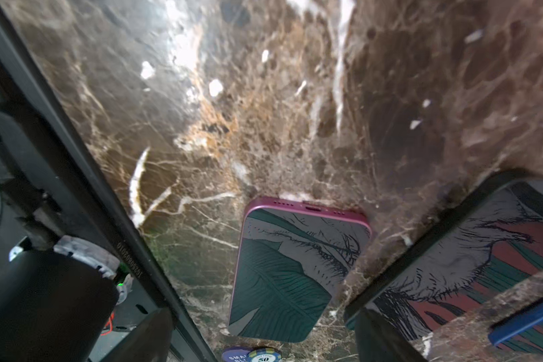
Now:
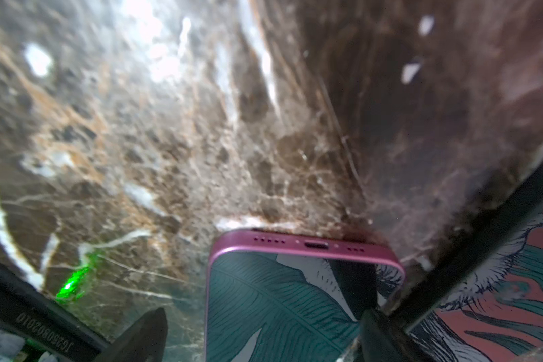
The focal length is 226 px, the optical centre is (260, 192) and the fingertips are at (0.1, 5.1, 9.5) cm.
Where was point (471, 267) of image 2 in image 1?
[433, 242]
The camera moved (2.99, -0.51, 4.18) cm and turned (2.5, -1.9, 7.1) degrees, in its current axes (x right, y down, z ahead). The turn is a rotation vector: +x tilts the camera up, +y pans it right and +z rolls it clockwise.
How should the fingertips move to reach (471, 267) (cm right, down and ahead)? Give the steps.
Same point in image 1: (433, 242)
Lens distortion: small
Without the rotation = (433, 242) rotated by (-2.5, 1.9, -7.1) degrees = (453, 231)
Disparity in y = 231 - 267 = -36 px
Pixels from centre = 231 - 192 = 39 px
Depth = (focal length × move down - pixels from centre × move ahead) / disparity = (226 × (-0.51) - 39 × 4.18) / (-36) = (-115.26 - 163.02) / (-36) = -278.28 / (-36) = 7.7 cm
Right of the camera ≈ 7.3 cm
Down from the camera ≈ 2.4 cm
From the fingertips = (right, down, depth) - fingertips = (7.3, 2.4, 7.7) - (0.1, 5.1, 9.5) = (7.2, -2.7, -1.8) cm
Would closing now pinch that exact spot? no
